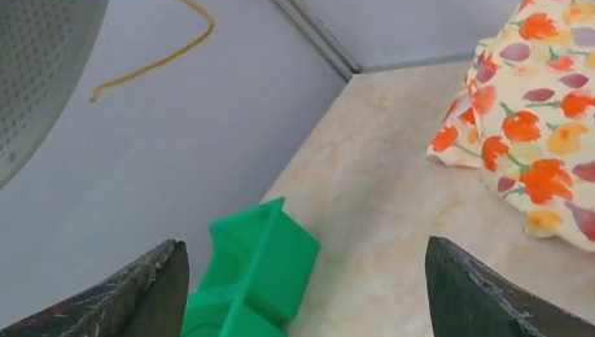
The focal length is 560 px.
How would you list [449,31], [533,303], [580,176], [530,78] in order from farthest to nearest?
[449,31]
[530,78]
[580,176]
[533,303]

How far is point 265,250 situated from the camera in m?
0.594

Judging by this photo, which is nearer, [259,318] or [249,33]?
[259,318]

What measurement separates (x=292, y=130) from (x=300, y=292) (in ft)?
1.241

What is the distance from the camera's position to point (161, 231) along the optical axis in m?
0.845

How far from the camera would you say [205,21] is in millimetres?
859

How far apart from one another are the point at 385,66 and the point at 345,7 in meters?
0.117

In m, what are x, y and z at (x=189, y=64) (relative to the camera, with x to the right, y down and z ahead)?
(-0.160, -0.157, 0.851)

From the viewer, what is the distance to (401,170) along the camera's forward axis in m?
0.651

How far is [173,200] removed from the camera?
85.1 cm

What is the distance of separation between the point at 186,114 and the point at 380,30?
0.319 m

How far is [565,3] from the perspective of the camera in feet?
1.570

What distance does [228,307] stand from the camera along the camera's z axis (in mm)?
578

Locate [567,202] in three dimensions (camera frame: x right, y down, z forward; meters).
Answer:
(0.189, 0.024, 0.383)

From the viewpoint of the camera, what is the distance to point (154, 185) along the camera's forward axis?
835 millimetres

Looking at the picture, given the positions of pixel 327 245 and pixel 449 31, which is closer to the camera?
pixel 327 245

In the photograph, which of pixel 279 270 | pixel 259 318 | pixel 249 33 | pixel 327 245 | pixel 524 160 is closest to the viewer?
pixel 524 160

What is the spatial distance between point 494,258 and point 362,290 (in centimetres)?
14.5

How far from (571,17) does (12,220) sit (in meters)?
0.697

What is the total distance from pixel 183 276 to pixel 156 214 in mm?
719

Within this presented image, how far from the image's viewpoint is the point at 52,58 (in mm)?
191

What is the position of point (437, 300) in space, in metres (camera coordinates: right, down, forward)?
(0.034, 0.032, 0.135)

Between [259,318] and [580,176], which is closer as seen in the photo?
[580,176]
